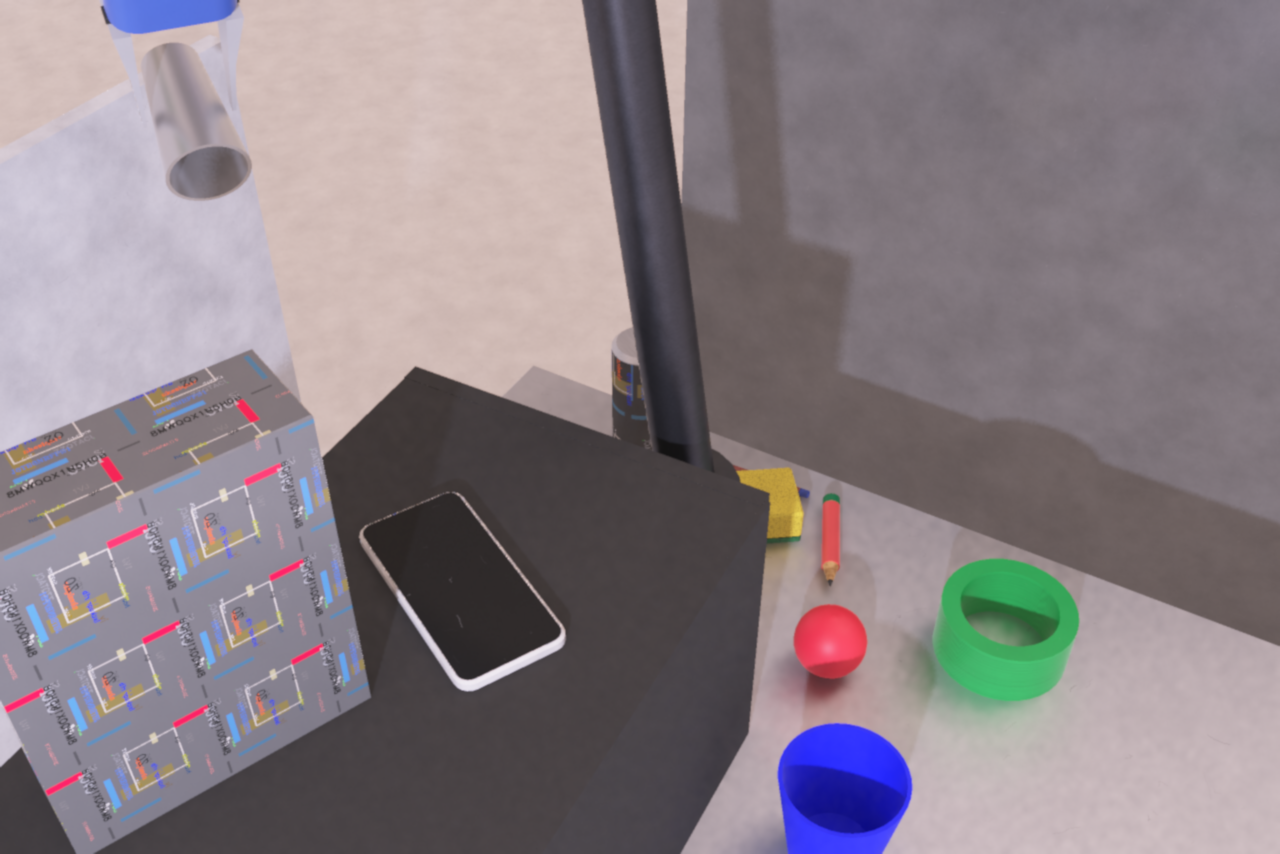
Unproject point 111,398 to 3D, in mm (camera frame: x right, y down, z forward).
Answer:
(-524, -28, 1349)

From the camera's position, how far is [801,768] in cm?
93.1

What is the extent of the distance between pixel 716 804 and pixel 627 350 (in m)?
0.39

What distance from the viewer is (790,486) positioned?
117.3 centimetres

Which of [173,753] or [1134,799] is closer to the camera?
[173,753]

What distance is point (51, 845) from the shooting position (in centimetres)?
67.7

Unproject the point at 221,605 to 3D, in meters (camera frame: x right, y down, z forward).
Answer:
(-0.196, 0.084, 0.637)

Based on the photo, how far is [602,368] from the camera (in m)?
2.49

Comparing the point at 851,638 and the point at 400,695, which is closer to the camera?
the point at 400,695

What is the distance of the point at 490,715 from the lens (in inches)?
29.02

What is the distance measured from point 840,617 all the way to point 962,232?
532mm

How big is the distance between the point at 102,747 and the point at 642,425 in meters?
0.63

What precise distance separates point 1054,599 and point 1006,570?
4.3 centimetres

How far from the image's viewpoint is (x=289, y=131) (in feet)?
10.29

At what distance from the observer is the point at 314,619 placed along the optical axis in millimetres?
682

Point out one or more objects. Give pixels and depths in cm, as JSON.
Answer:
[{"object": "cup", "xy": [192, 126], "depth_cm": 103.1}]

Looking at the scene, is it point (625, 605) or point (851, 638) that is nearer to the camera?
point (625, 605)

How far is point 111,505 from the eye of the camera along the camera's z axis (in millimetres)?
567
